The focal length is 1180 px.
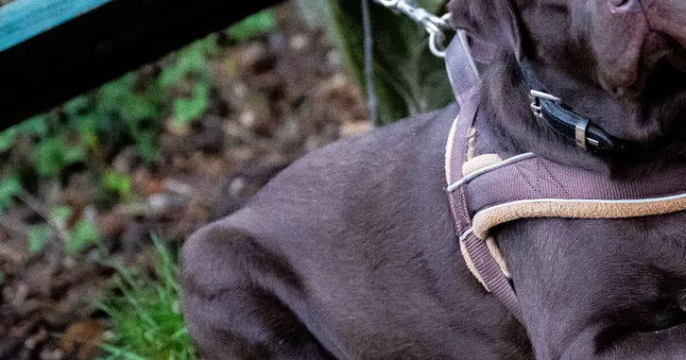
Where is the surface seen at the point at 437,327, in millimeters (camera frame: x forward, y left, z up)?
(3364, -267, -417)

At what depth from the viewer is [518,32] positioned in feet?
9.36

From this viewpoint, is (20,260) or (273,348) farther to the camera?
(20,260)

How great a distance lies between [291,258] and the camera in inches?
145

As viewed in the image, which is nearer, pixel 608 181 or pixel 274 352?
pixel 608 181

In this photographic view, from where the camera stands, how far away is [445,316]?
334 cm

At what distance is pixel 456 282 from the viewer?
327cm

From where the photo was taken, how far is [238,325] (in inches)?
149

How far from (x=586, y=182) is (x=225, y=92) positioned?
171 inches

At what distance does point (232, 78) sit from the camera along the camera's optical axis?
6966mm

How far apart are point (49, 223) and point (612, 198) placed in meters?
3.89

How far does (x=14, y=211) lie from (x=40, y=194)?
0.19m

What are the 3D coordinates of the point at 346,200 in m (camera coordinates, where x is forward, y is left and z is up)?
(3.54, -0.01, -0.06)

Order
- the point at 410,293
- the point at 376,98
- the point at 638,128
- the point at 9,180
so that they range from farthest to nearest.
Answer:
the point at 9,180, the point at 376,98, the point at 410,293, the point at 638,128

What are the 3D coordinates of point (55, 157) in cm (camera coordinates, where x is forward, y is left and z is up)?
(632, 152, 12)

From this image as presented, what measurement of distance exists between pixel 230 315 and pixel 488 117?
1193 mm

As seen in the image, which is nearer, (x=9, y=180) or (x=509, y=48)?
(x=509, y=48)

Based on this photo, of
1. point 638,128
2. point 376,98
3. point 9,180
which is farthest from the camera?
point 9,180

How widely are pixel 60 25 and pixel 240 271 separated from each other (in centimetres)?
98

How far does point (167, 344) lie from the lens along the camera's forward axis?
4432 millimetres

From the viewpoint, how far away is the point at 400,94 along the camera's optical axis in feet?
16.4

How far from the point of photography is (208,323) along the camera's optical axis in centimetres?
384

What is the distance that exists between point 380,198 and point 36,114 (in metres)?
2.10
